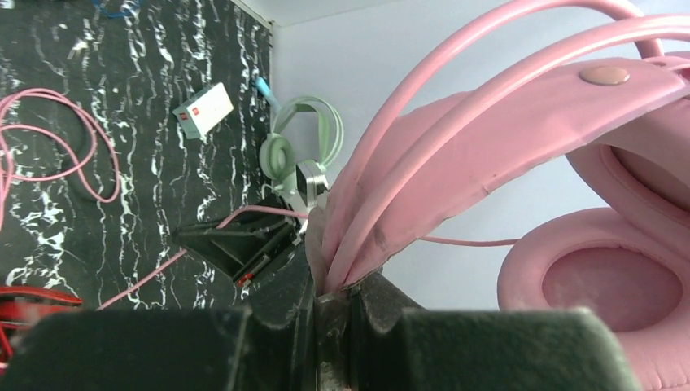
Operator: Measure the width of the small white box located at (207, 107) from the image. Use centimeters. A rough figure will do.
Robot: 6 centimetres.
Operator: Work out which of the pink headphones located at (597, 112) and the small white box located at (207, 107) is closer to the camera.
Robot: The pink headphones.
